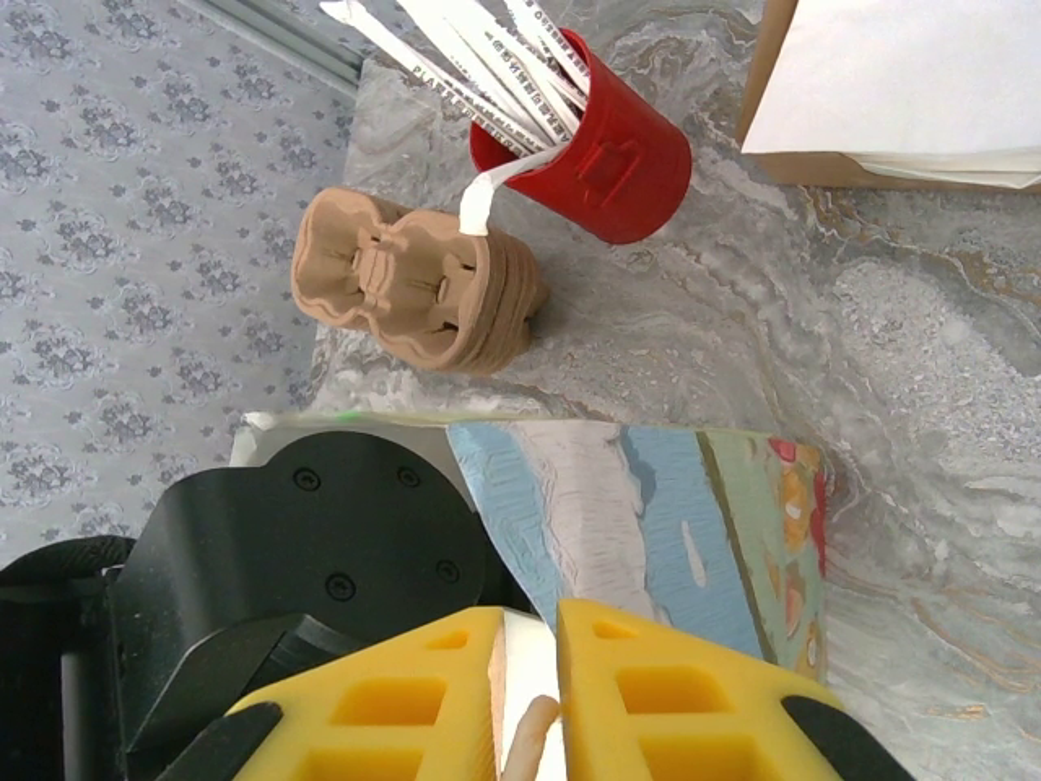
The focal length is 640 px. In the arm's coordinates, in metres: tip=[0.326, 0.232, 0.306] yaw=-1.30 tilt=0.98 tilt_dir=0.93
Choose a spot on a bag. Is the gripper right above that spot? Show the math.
Bag: pixel (651, 521)
Where the gripper would land: (946, 580)
Error right in the picture ≈ -0.035 m
Error up in the picture ≈ 0.022 m
Picture right, in the arm's axes = (cos(yaw), sin(yaw)) = (cos(-1.30), sin(-1.30)) = (0.267, -0.964)
Picture up, in the arm's axes = (-sin(yaw), cos(yaw)) = (0.964, 0.267)
Move = error right × picture right + error up × picture up = -0.035 × (0.267, -0.964) + 0.022 × (0.964, 0.267) = (0.012, 0.040) m
New position = tip + move = (0.326, 0.232) + (0.012, 0.040) = (0.338, 0.272) m
Distance to move = √(0.012² + 0.040²) = 0.042 m
Lined up (within 0.02 m)? 0.042 ≥ 0.02, so no
